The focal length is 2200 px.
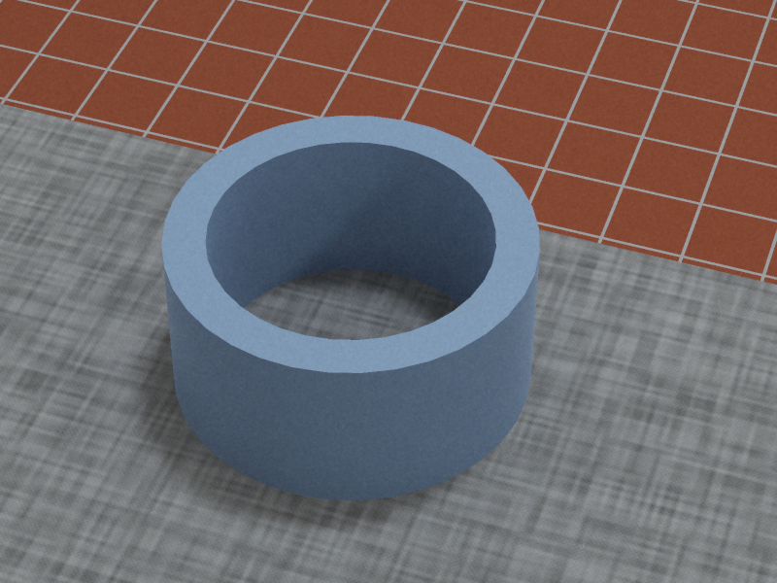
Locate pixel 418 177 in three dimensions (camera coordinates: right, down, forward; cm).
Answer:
(0.8, -3.1, 60.5)

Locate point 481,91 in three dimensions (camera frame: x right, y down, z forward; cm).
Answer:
(7.0, -15.0, 165.2)

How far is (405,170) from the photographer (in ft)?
1.985

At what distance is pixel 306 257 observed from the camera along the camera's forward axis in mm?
628

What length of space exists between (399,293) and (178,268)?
8.5cm

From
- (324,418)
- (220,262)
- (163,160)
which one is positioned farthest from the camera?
(163,160)

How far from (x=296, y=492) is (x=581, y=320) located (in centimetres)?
10.2

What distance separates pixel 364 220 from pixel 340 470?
0.087 m

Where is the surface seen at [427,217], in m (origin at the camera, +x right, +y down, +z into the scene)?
(0.011, -0.021, 0.613)

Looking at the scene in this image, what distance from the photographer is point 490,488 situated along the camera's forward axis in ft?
1.889

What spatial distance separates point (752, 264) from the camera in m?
1.518

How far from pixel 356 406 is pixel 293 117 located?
1095 mm

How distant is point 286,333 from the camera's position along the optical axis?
549 millimetres

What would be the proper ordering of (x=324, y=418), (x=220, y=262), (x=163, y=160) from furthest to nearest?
(x=163, y=160) → (x=220, y=262) → (x=324, y=418)

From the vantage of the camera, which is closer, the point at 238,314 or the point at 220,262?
the point at 238,314

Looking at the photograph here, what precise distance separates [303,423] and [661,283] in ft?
0.431

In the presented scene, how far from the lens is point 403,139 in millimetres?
603

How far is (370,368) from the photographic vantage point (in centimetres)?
54.0

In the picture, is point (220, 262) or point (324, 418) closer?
point (324, 418)

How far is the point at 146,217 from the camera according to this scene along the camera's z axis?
651mm

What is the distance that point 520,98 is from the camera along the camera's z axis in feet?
5.401

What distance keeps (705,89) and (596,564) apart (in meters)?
1.134
